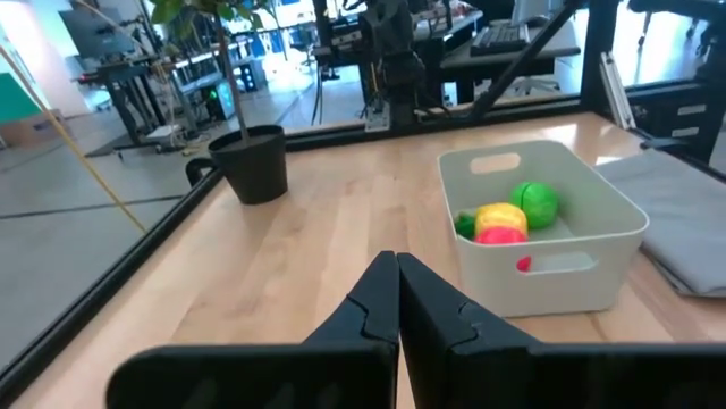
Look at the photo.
The estimated depth of the spot at pixel (590, 209) from the camera is 344 mm.
The 3D distance between the spot at pixel (539, 78) and the spot at pixel (539, 56) comes to 63 mm.
From where the picture was taken, the spot at pixel (6, 263) is about 2418 mm away.
The scene depth at the spot at pixel (381, 316) is 67 mm.
Out of the spot at pixel (583, 181) and the spot at pixel (52, 85), the one further from the camera is the spot at pixel (52, 85).
A straight line from the spot at pixel (6, 263) to the spot at pixel (590, 209) would be 3348 mm long.
